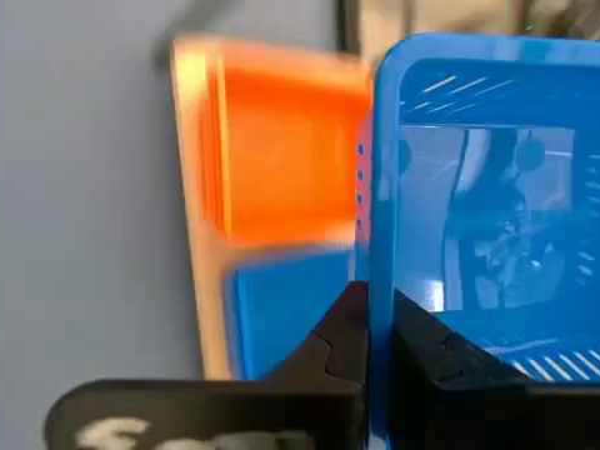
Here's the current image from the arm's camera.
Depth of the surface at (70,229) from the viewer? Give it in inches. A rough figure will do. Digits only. 12
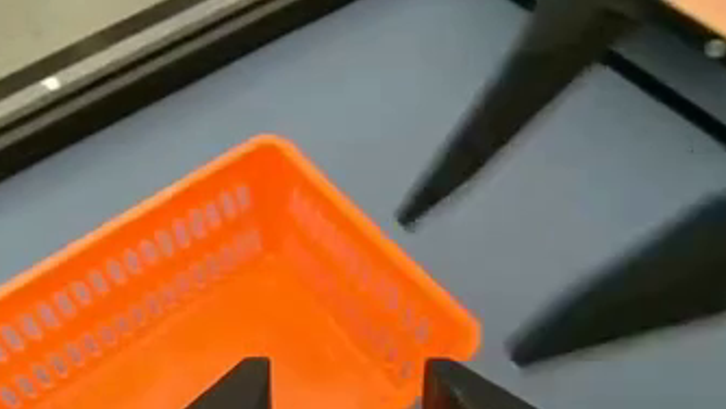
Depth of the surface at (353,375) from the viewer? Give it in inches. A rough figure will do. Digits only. 10
